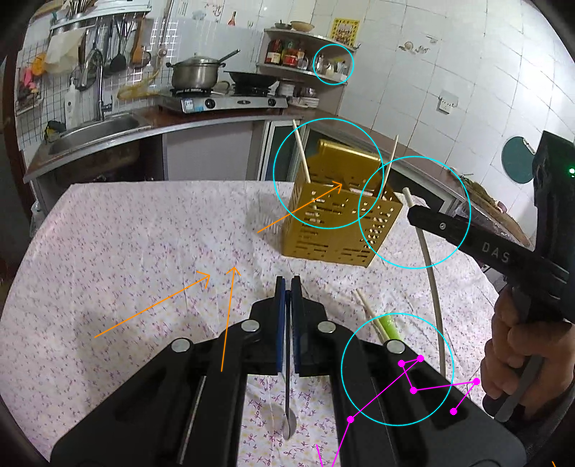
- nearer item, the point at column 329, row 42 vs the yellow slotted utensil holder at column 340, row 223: yellow slotted utensil holder at column 340, row 223
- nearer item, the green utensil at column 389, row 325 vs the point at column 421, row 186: green utensil at column 389, row 325
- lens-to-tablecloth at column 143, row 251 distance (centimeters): 27
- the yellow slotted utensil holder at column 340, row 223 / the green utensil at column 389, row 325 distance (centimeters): 16
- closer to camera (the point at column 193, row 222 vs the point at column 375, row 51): point at column 193, row 222
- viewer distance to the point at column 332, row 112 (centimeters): 173
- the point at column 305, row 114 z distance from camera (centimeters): 137
